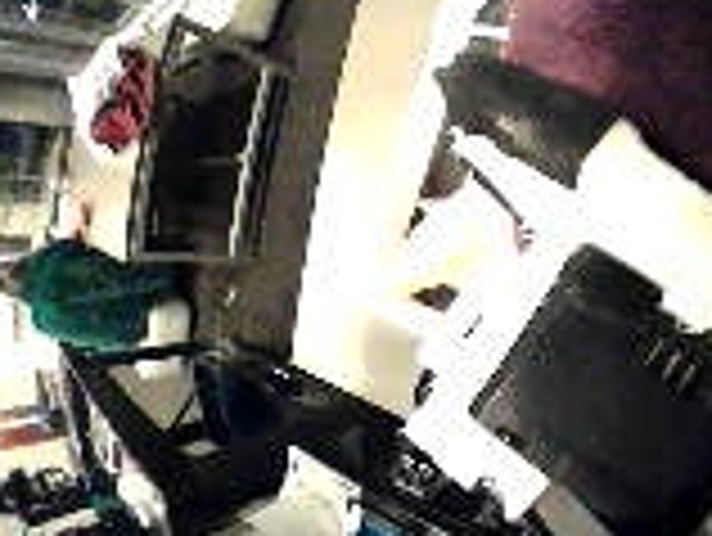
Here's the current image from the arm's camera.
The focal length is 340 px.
Question: What's the depth to the spot at pixel (96, 186)?
(a) 1.43 m
(b) 0.87 m
Answer: (a) 1.43 m

Question: If you measured straight from the spot at pixel (227, 105) to the spot at pixel (187, 78) with a ruler, what would you get?
(a) 0.80 m
(b) 1.44 m
Answer: (a) 0.80 m

Question: Can you tell how far the spot at pixel (227, 105) is from the camera?
(a) 8.78 m
(b) 1.88 m
(c) 0.87 m
(d) 4.06 m
Answer: (b) 1.88 m

Question: Depth of the spot at pixel (74, 268) from the viewer?
(a) 0.57 m
(b) 1.38 m
(c) 0.37 m
(d) 0.89 m
Answer: (b) 1.38 m

Question: which one is more distant the spot at pixel (214, 173) or the spot at pixel (187, 78)
(a) the spot at pixel (187, 78)
(b) the spot at pixel (214, 173)
Answer: (a) the spot at pixel (187, 78)

Question: Based on this photo, what's the distance between the spot at pixel (214, 173) and the spot at pixel (96, 186)?
(a) 0.68 m
(b) 0.41 m
Answer: (a) 0.68 m

Question: Give me the range from the camera to the spot at pixel (119, 155).
(a) 0.77 m
(b) 1.23 m
Answer: (b) 1.23 m

